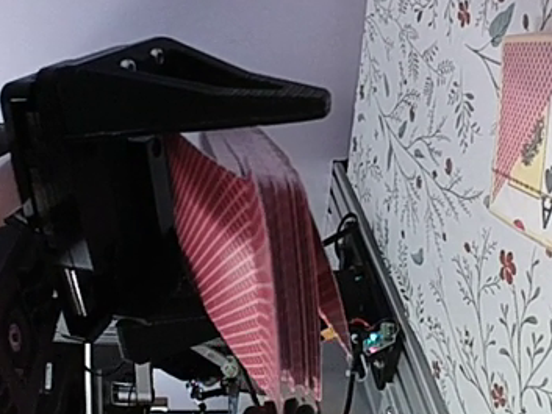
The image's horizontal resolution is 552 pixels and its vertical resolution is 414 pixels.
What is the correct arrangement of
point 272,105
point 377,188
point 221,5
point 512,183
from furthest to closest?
point 221,5
point 377,188
point 512,183
point 272,105

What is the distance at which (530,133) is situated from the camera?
0.218m

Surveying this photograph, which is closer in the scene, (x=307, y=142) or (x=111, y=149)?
(x=111, y=149)

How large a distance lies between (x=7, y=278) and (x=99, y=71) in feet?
0.216

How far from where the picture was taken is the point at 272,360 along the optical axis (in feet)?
0.394

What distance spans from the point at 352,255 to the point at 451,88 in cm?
26.6

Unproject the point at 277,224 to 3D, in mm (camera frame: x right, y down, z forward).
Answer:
(0, 4, 115)

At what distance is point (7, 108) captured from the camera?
0.154m

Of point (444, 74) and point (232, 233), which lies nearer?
point (232, 233)

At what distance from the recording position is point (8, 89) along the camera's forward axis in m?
0.153

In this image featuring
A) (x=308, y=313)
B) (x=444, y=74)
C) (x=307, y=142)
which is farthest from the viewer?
(x=307, y=142)

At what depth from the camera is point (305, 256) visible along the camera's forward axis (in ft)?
0.383

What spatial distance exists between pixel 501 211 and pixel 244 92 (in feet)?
0.520

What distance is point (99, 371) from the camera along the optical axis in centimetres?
92.8

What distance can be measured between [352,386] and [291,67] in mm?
387

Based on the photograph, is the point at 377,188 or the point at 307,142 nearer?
the point at 377,188

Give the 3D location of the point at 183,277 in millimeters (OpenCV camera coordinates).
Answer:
(-35, 27, 199)

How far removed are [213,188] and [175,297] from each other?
6.9 centimetres

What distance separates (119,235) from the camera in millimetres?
183

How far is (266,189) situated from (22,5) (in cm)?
58.2

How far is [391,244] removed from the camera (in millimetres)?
480

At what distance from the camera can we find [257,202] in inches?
4.51

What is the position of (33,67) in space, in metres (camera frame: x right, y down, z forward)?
(-0.302, -0.168, 0.600)
